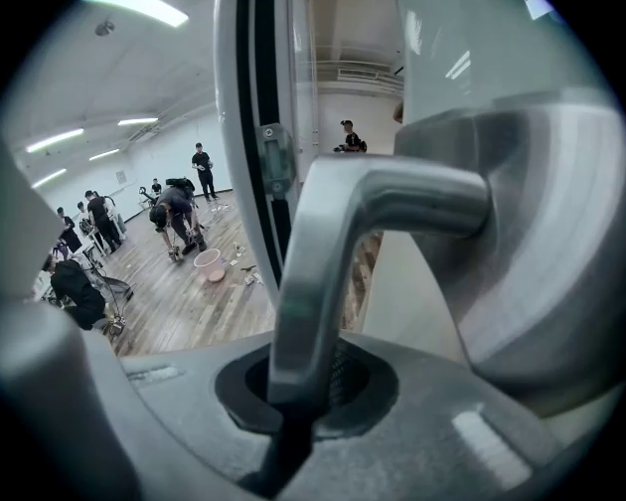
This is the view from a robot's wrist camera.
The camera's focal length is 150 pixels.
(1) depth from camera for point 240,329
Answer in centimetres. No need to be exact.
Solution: 94 cm
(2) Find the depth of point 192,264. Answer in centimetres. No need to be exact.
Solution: 149 cm
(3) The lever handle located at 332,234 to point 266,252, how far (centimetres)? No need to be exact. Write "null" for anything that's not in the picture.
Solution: 17 cm
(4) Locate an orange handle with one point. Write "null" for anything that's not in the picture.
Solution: null
